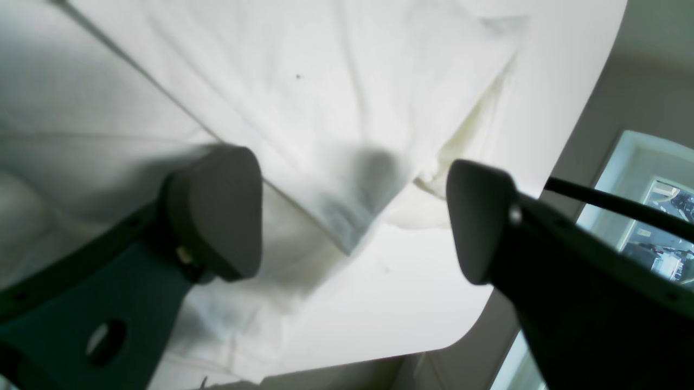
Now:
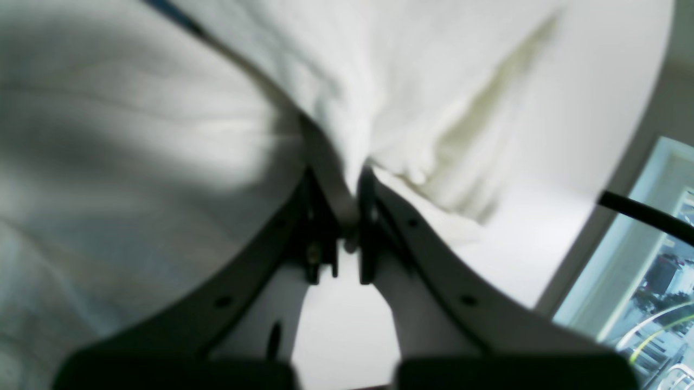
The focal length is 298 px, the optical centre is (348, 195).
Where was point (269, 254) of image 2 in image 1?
on the gripper
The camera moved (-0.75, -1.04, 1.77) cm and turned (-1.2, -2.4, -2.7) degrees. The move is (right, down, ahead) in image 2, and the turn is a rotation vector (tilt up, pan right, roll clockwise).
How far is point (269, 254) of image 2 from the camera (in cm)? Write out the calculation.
Same point in image 1: it moves with the camera, so can't triangulate
Depth ≈ 7.1 cm
